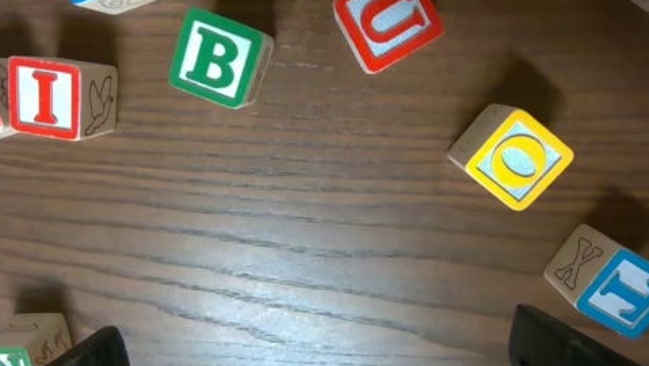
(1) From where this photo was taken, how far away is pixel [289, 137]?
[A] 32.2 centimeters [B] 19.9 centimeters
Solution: [B] 19.9 centimeters
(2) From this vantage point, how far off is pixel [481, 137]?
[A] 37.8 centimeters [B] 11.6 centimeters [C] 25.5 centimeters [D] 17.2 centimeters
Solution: [D] 17.2 centimeters
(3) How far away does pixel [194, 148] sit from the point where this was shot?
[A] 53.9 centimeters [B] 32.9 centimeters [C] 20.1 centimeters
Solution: [C] 20.1 centimeters
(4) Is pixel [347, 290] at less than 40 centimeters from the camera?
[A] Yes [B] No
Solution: [A] Yes
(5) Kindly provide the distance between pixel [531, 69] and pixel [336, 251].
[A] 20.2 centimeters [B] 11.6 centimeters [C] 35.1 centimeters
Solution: [B] 11.6 centimeters
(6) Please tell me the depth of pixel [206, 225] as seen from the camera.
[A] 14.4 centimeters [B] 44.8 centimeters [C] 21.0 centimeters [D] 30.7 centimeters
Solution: [C] 21.0 centimeters
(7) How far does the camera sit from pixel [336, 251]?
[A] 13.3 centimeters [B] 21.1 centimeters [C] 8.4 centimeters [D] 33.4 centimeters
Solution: [B] 21.1 centimeters
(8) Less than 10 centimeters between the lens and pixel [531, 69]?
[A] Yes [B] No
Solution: [B] No
